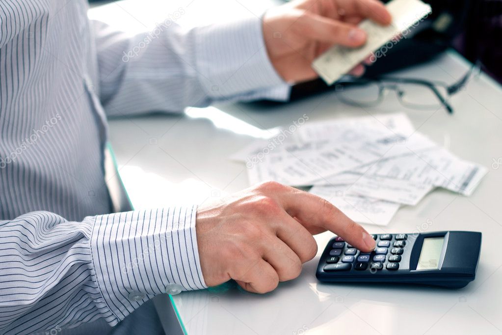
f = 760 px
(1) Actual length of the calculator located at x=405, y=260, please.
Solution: 11.8 cm
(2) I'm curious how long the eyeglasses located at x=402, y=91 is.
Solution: 14.2 cm
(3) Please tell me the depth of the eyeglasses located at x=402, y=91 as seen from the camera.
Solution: 84.0 cm
